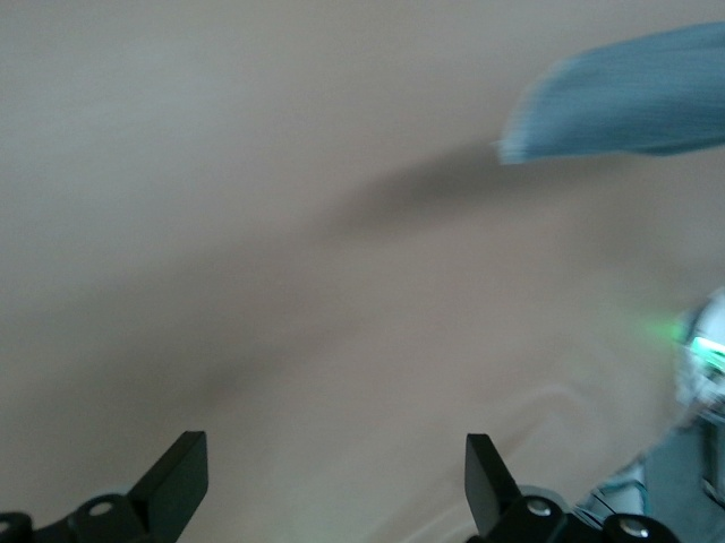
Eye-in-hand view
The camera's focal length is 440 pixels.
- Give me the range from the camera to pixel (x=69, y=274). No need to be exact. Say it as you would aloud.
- forty-three centimetres
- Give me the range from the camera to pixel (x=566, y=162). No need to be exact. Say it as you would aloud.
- sixty-eight centimetres
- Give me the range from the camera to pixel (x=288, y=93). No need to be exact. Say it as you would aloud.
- forty-eight centimetres
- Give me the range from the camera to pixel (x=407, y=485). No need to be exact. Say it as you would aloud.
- sixty-seven centimetres
